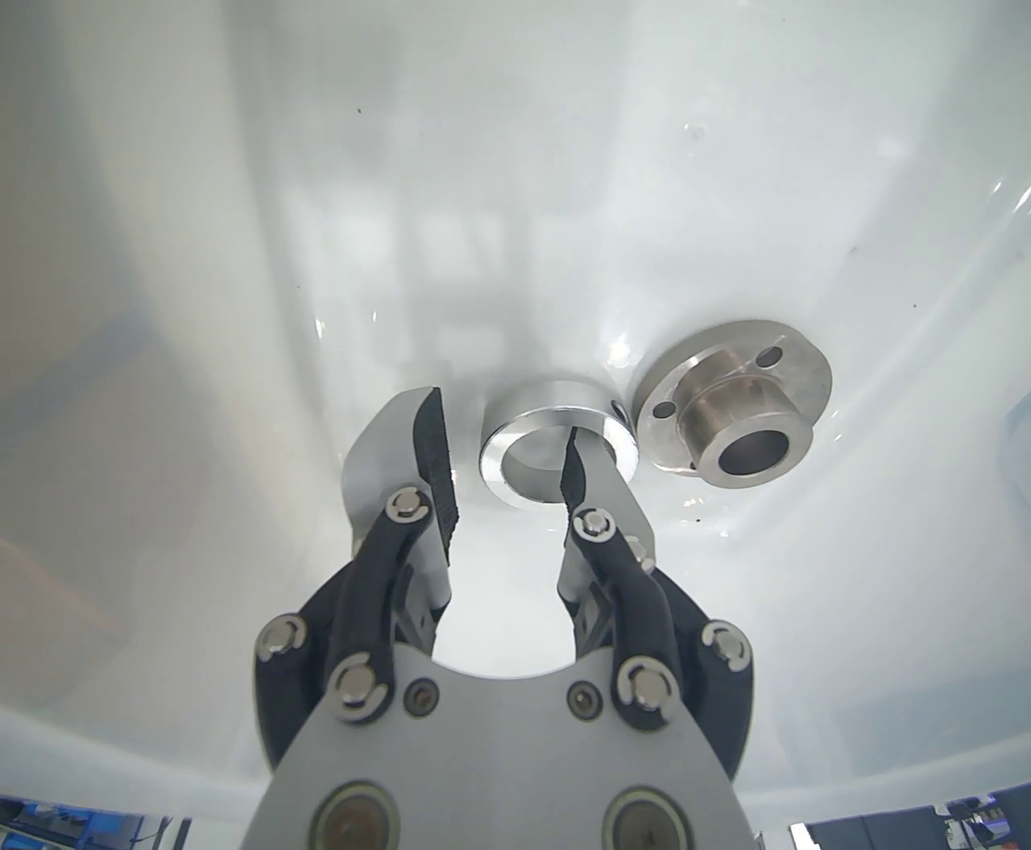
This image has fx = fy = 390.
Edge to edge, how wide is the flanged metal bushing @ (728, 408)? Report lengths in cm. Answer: 4.5cm.
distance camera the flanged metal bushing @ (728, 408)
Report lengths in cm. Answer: 9.7cm.
